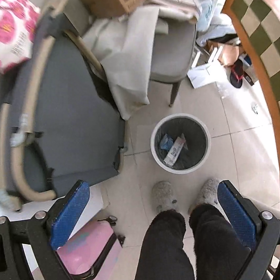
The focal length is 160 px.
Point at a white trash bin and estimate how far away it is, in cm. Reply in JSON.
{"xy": [155, 153], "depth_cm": 63.5}
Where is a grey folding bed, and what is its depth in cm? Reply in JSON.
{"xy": [68, 115], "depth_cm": 36.0}
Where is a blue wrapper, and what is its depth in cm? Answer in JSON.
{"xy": [166, 141], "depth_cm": 76.5}
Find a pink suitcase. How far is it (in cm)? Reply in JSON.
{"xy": [89, 250], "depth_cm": 48.3}
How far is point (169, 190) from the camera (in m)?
0.83
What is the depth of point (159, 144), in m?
0.76
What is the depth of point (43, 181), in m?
0.28
